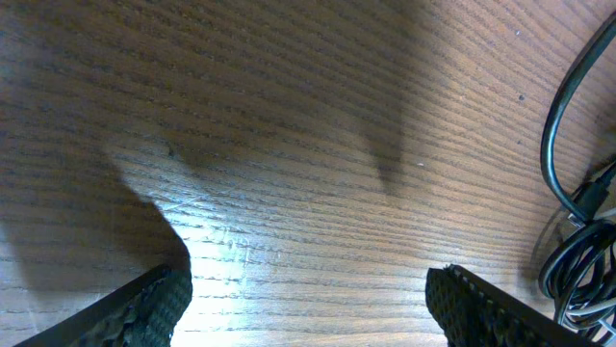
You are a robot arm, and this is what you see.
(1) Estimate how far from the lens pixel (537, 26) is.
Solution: 12.1 centimetres
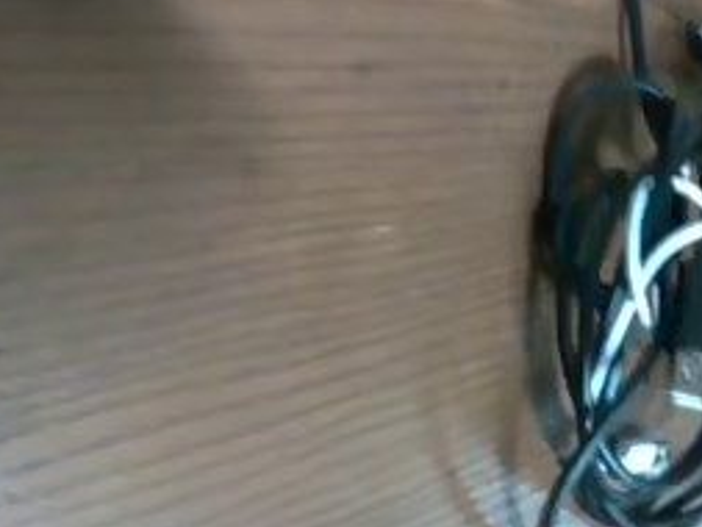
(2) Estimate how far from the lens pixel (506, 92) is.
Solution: 23.8 centimetres
